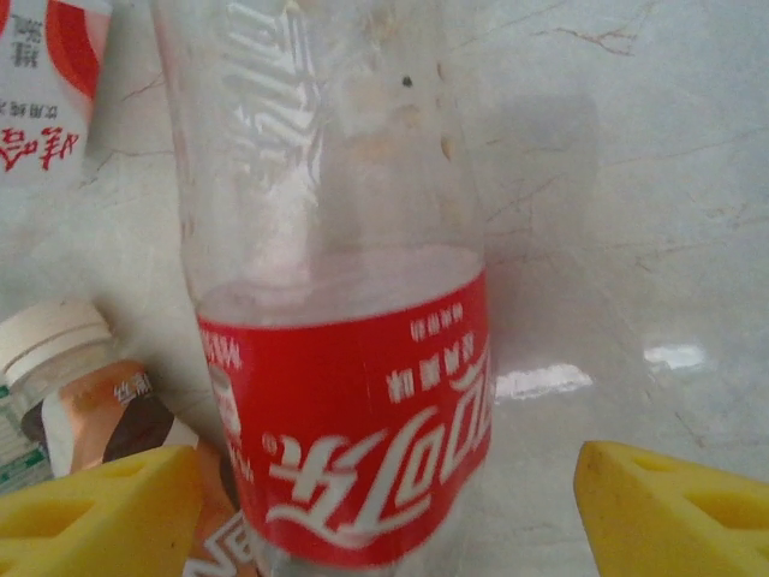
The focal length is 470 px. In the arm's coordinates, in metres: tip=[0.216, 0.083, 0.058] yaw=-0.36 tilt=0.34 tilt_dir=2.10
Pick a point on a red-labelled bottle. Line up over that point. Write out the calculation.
Red-labelled bottle: pixel (349, 421)
Going straight down, the gripper lands at: (386, 468)
Gap right in the image: about -0.001 m
Gap up in the image: about 0.018 m
Image right, in the arm's axes = (cos(yaw), sin(yaw)) = (cos(-0.36), sin(-0.36)) = (0.936, -0.352)
Image up, in the arm's axes = (-sin(yaw), cos(yaw)) = (0.352, 0.936)
Move = gap right * image right + gap up * image up = -0.001 * (0.936, -0.352) + 0.018 * (0.352, 0.936) = (0.005, 0.017) m
Goal = tip + move = (0.216, 0.083) + (0.005, 0.017) = (0.221, 0.100) m
Distance to move = sqrt(0.005^2 + 0.017^2) = 0.018 m
Lined up to begin with (within 0.02 m)? 0.018 < 0.02, so yes
